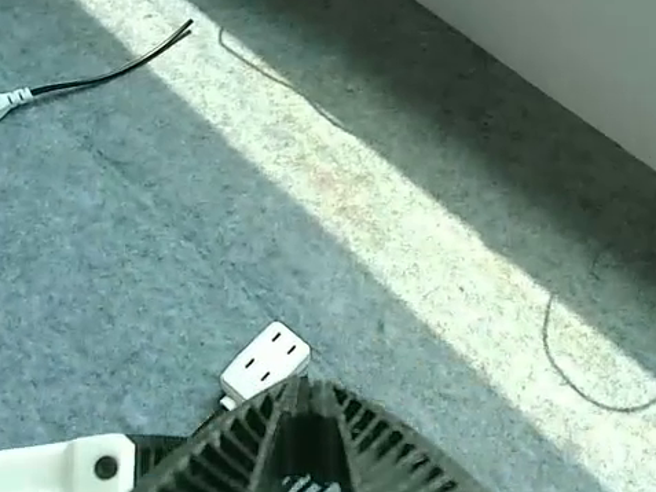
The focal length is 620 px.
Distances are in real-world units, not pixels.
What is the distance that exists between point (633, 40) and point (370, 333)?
263 millimetres

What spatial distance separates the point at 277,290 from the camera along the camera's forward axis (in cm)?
39.0

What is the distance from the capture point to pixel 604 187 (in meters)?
0.450

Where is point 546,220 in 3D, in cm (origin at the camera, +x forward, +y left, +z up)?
(43.2, -15.4, 1.8)

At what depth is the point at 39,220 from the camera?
0.396 meters

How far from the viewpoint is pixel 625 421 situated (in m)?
0.375

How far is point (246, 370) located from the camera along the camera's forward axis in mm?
347

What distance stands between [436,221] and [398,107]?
9.7cm

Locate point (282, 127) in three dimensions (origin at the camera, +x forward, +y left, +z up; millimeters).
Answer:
(445, 32, 84)

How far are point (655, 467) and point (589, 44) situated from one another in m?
0.285

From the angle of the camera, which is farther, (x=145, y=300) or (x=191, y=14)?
(x=191, y=14)

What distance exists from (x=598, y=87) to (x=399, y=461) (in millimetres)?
426

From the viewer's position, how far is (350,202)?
1.386 ft

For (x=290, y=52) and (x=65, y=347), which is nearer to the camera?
(x=65, y=347)

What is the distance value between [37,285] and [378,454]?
0.331 metres

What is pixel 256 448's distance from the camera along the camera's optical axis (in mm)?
109

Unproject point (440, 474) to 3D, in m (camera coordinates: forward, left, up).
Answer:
(0.093, -0.017, -0.035)

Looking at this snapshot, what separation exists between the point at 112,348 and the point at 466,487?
1.026 ft

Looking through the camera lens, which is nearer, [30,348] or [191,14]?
[30,348]

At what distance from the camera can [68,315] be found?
1.217 feet

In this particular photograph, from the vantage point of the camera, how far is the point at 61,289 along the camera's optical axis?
0.378 metres
